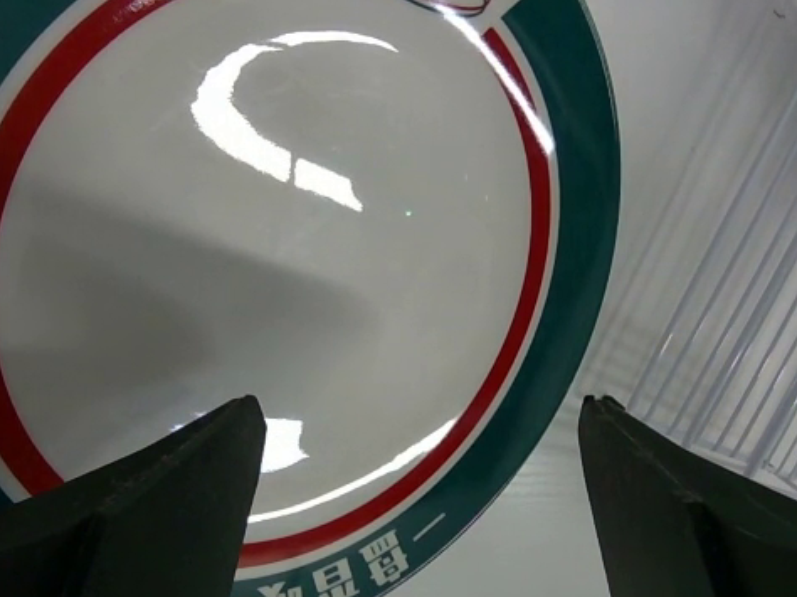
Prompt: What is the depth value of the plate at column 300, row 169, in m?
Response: Roughly 0.158 m

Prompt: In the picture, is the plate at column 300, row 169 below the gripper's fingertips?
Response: No

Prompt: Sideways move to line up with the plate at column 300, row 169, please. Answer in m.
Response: 0.028 m left

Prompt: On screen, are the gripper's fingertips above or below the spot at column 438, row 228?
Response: Below

